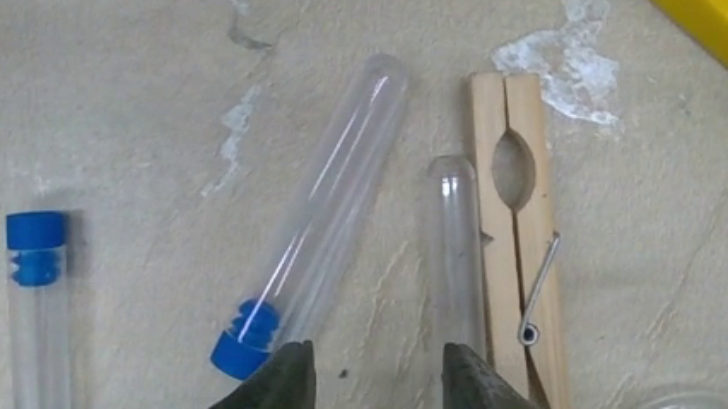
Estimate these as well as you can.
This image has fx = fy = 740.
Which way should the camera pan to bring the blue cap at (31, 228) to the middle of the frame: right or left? Left
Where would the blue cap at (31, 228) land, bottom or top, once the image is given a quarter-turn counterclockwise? Bottom
